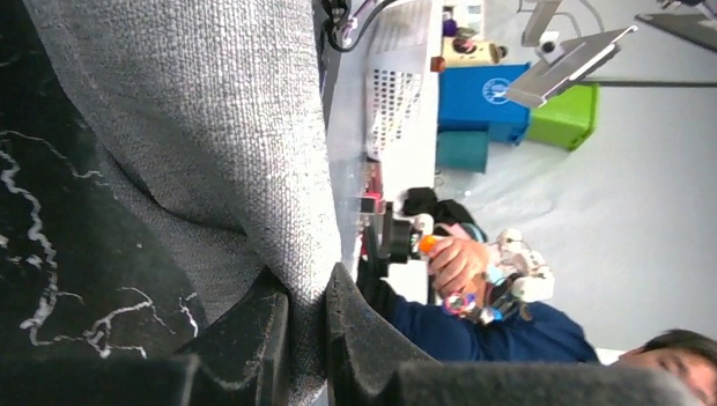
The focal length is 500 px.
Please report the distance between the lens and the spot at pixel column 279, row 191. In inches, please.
Looks like 4.0 in.
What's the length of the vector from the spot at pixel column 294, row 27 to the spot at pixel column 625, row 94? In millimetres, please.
Just about 3474 mm.
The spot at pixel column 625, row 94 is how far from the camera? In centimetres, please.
I'd say 312.0 cm.
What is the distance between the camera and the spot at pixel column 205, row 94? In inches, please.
That's 3.5 in.
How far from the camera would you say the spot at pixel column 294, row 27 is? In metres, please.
0.097 m, roughly.
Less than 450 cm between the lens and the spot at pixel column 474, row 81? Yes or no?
Yes.
